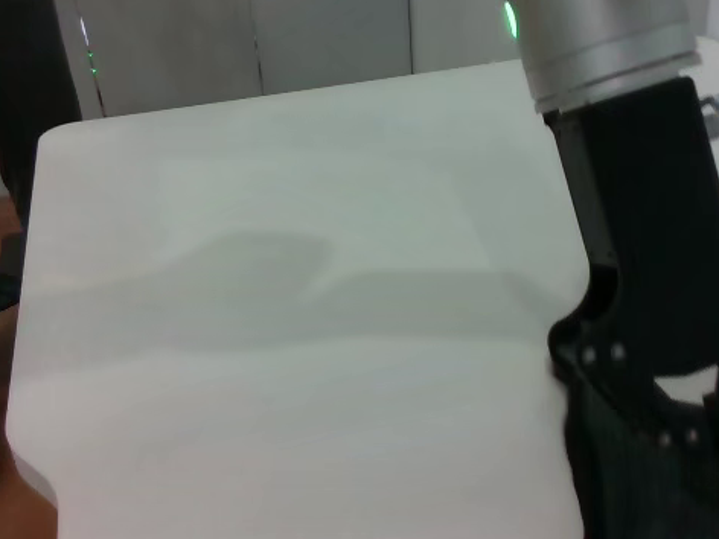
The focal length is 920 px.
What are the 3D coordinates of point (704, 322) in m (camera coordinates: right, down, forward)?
(0.120, 0.018, 0.320)

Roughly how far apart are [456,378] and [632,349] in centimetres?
12.7

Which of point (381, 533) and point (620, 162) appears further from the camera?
point (381, 533)

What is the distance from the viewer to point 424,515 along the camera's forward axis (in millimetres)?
364

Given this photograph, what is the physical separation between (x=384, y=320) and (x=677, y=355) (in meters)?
0.19

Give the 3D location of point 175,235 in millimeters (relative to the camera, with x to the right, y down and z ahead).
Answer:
(-113, -21, 570)

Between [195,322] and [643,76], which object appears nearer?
[643,76]

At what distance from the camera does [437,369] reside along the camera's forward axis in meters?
0.44

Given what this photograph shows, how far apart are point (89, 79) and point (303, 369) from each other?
164.2 centimetres

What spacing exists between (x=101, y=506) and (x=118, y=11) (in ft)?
5.44

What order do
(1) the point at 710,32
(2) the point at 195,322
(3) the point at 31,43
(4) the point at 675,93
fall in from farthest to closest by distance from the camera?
(3) the point at 31,43
(1) the point at 710,32
(2) the point at 195,322
(4) the point at 675,93

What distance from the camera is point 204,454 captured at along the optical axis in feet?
1.32

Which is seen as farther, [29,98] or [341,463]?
[29,98]

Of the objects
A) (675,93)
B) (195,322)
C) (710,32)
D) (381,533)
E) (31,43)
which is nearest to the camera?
(675,93)

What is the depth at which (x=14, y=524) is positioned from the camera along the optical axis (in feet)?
4.50

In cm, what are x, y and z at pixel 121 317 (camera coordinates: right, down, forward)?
(-12.6, 2.5, 49.6)

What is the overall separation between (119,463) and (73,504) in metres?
0.03

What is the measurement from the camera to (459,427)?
40.6 cm

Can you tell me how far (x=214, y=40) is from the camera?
192.4 centimetres

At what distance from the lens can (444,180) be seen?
2.006ft

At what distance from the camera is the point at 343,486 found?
0.38 metres

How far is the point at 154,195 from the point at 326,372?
0.753ft

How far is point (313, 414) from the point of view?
420 mm
